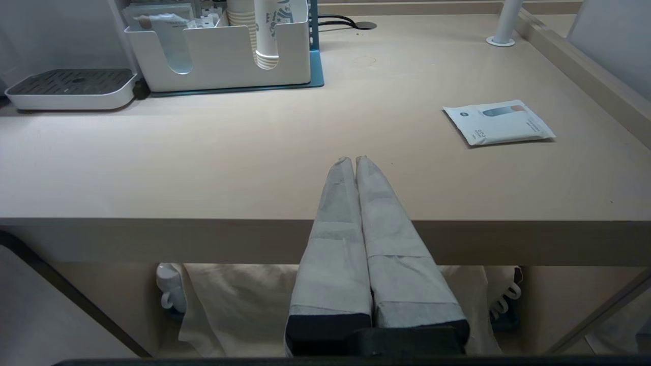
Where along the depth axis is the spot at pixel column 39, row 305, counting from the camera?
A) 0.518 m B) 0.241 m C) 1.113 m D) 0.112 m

A)

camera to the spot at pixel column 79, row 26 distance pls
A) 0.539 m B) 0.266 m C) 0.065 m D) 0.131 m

A)

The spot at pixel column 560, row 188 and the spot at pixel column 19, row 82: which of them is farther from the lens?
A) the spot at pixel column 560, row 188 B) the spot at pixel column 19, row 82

B)

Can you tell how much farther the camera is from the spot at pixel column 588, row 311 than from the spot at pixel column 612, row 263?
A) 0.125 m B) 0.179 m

A)

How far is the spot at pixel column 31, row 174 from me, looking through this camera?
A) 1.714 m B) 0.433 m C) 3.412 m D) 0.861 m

B)

